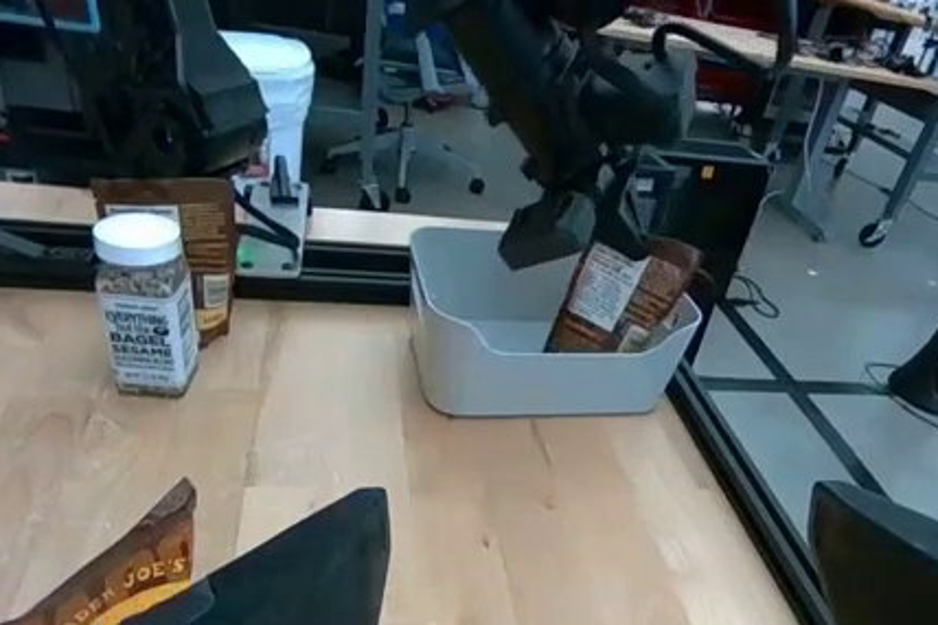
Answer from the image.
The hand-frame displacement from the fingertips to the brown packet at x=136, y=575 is 139 millimeters to the left, 81 millimeters down and 99 millimeters forward.
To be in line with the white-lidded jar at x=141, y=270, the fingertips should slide 231 millimeters to the left.
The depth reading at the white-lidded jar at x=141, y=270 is 400 millimeters.
